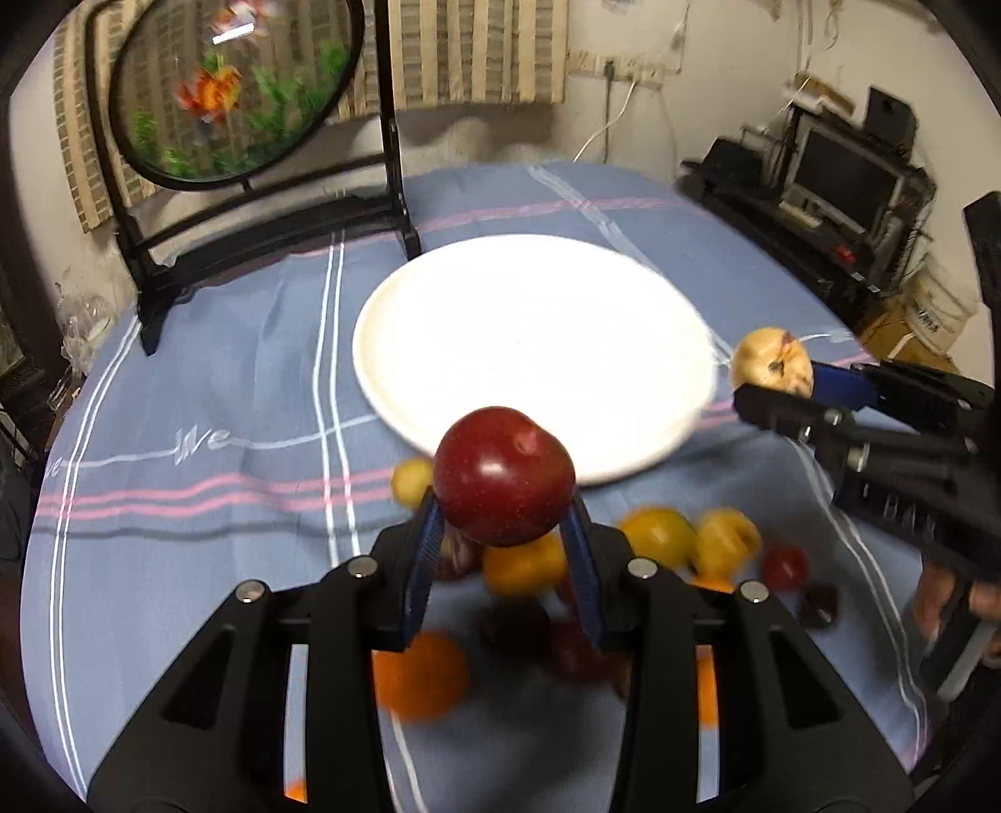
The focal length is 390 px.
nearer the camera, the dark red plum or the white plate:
the dark red plum
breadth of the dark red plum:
0.039 m
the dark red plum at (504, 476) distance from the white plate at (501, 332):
0.208 m
